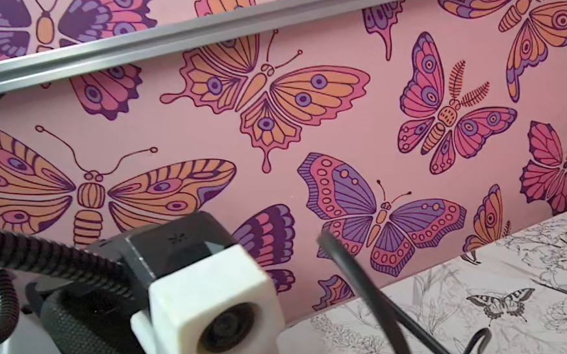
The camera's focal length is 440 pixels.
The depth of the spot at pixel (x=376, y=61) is 64.2 centimeters.
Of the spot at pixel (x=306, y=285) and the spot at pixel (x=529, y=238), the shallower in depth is the spot at pixel (x=529, y=238).
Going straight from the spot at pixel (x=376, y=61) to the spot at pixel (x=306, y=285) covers 34.6 centimeters.
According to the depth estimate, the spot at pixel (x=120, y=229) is 67.6 centimeters from the camera.
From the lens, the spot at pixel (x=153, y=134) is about 64.9 centimeters away.
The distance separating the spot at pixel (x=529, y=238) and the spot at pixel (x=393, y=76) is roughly 31.9 centimeters.
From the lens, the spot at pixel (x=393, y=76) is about 64.8 centimeters away.
